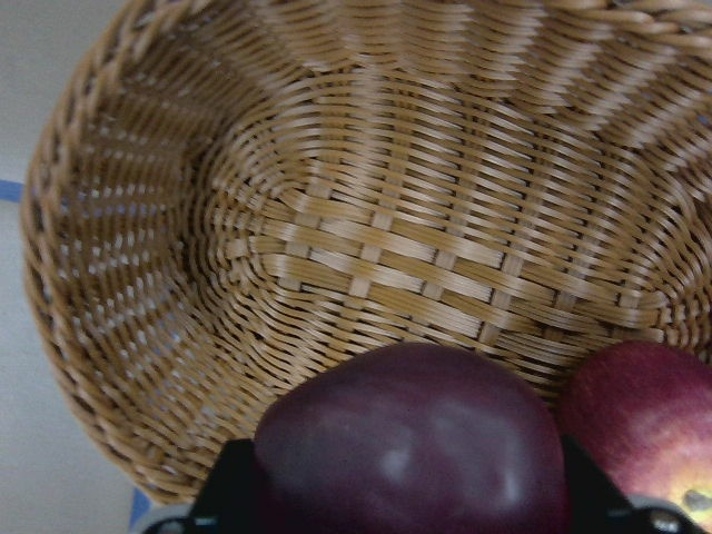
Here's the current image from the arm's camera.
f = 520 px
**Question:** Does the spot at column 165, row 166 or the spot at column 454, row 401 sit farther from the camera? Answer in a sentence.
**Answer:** The more distant is the spot at column 165, row 166.

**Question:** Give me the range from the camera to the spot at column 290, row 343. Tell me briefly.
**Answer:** Estimated at 253 millimetres.

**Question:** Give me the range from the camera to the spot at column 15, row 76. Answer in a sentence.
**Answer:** I'd estimate 244 millimetres.

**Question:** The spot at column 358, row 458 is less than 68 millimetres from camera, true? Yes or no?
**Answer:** No

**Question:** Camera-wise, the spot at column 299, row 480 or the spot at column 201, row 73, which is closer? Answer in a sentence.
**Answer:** Pretty sure it's the spot at column 299, row 480.

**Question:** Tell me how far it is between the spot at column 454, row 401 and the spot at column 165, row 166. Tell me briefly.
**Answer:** 164 millimetres

